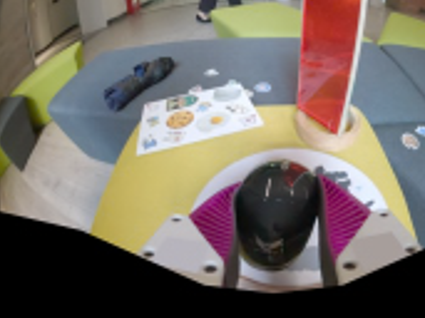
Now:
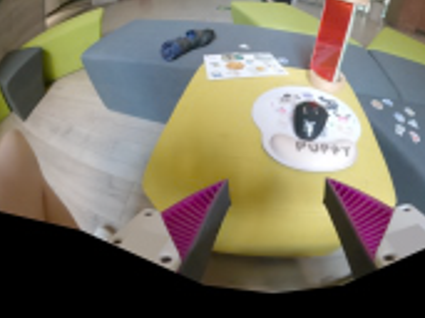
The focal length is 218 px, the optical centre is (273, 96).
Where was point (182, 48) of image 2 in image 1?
[129, 92]
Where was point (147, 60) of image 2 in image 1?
[97, 112]
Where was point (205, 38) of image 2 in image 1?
[158, 72]
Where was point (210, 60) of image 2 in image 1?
[148, 114]
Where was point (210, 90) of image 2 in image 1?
[136, 176]
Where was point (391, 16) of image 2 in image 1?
out of view
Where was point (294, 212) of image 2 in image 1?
out of view
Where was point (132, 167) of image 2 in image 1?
hidden
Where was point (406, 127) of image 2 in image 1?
out of view
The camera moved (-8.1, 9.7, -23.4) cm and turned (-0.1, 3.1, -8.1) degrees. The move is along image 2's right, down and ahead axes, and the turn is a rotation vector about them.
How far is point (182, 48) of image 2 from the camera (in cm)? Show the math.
Match in image 1: (129, 92)
Lens distortion: too large to triangulate
Depth by eye: about 67.0 cm
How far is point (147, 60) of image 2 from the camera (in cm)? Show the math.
Match in image 1: (97, 112)
Lens distortion: too large to triangulate
Depth by eye: about 66.0 cm
